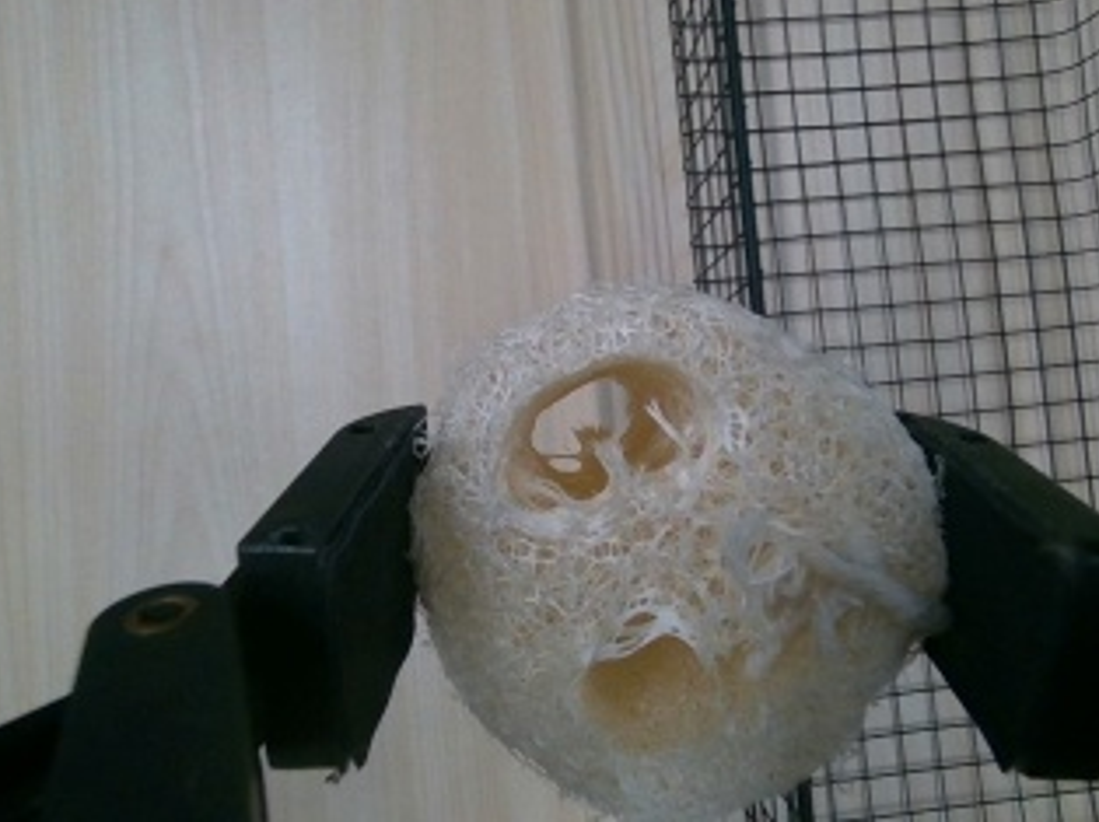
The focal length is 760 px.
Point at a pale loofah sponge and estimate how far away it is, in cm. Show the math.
Location: (680, 571)
Edges: (455, 393), (866, 697)
Span in the image = sqrt((866 - 455)**2 + (697 - 393)**2) = 511 px
Physical span ~ 5.6 cm
Distance = focal length * physical span / span in the image = 760 * 5.6 / 511 = 8.3 cm
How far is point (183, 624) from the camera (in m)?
0.06
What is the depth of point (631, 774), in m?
0.08
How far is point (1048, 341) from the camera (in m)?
0.26
